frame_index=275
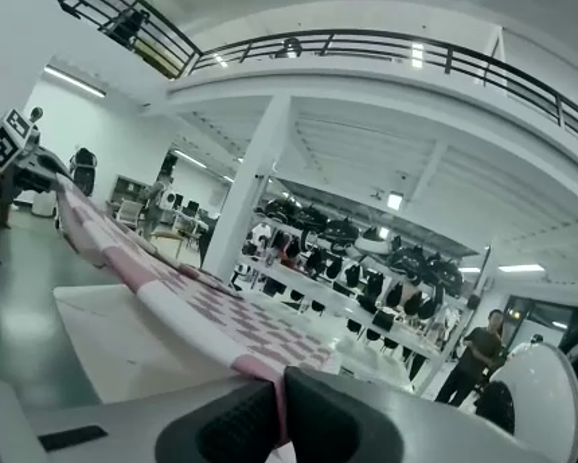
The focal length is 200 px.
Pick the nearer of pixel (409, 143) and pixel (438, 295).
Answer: pixel (438, 295)
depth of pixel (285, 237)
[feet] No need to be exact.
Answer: 8 feet
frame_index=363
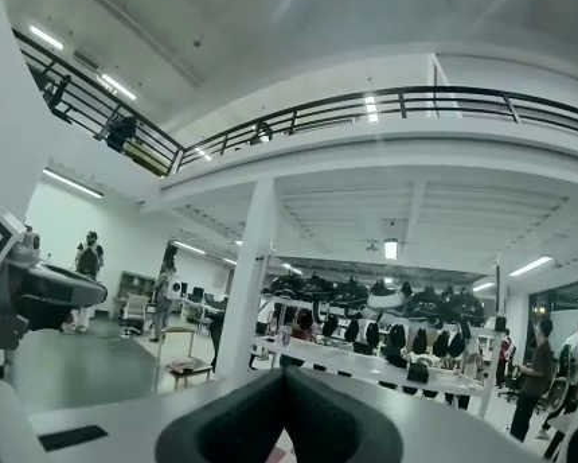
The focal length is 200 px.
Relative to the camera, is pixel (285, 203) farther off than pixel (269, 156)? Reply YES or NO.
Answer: YES
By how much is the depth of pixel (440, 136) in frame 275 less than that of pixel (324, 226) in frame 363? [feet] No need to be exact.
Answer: 8 feet
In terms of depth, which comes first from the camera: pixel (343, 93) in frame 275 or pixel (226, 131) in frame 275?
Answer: pixel (343, 93) in frame 275
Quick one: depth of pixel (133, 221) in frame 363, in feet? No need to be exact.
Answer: 13 feet
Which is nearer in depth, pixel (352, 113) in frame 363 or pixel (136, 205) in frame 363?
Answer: pixel (352, 113) in frame 363
